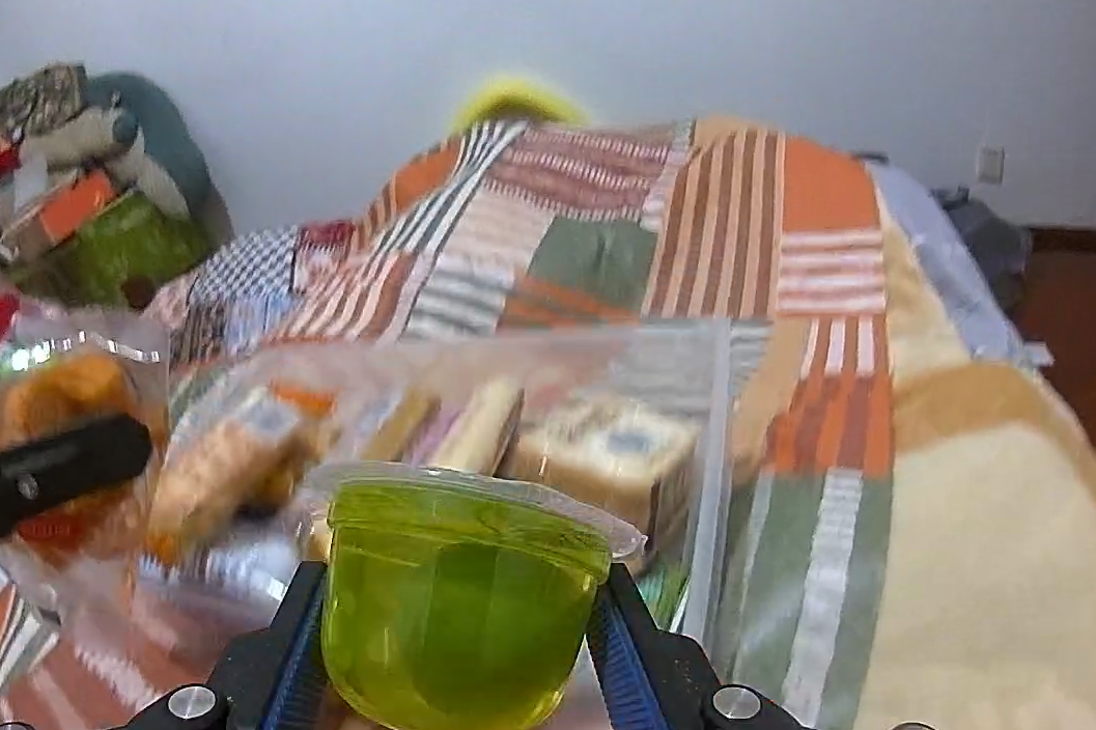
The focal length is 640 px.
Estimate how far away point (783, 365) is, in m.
0.43
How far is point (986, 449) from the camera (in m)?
0.21
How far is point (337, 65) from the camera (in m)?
1.43
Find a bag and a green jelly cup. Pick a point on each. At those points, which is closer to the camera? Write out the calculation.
Bag: at (73, 402), depth ≈ 15.3 cm
Green jelly cup: at (461, 605), depth ≈ 9.7 cm
Comparison: 9.7 < 15.3
Closer: green jelly cup
